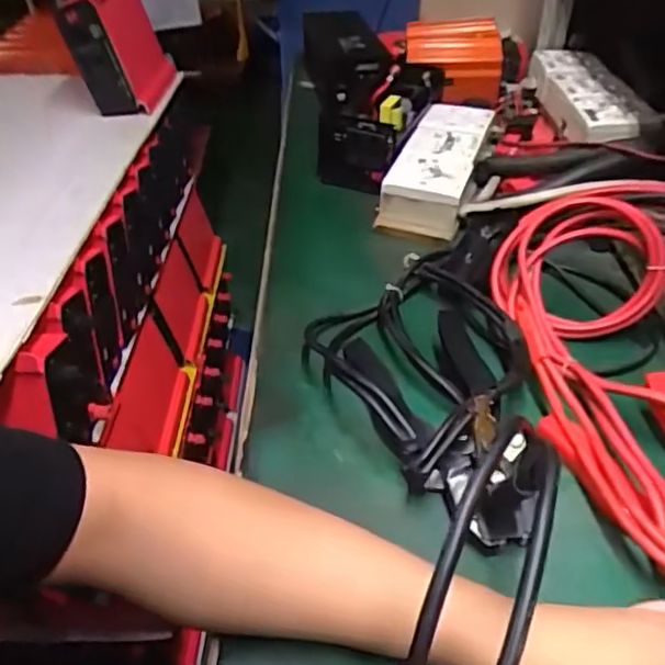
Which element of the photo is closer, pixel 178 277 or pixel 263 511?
pixel 263 511

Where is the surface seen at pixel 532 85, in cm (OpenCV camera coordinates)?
(27.3, -33.8, 90.4)

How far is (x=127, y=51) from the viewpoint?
797mm

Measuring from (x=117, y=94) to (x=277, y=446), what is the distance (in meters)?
0.547

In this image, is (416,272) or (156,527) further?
(416,272)

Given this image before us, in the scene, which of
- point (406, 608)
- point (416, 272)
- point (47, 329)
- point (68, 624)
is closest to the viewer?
point (406, 608)

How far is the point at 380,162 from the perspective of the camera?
2.510 feet

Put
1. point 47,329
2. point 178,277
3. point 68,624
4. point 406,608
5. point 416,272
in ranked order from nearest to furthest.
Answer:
point 406,608
point 47,329
point 416,272
point 68,624
point 178,277

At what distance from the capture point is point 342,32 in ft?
3.121

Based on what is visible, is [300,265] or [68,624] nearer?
[300,265]

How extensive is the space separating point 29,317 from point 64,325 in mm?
47

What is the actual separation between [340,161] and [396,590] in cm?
56.7

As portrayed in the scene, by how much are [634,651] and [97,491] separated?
290 mm

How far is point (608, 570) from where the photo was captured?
0.447 m

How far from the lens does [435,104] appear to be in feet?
2.871

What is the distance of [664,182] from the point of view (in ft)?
2.213

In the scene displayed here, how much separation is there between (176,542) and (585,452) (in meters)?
0.288

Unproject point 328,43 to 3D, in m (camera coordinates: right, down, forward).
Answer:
(-0.006, -0.416, 0.953)

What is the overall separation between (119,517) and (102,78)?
63.1 cm

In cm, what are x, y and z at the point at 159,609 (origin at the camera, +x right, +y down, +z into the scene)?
(-9.7, 15.5, 37.0)

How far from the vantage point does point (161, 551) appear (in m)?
0.364

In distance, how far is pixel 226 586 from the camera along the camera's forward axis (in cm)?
36.4

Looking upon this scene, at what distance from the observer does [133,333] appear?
0.770 metres
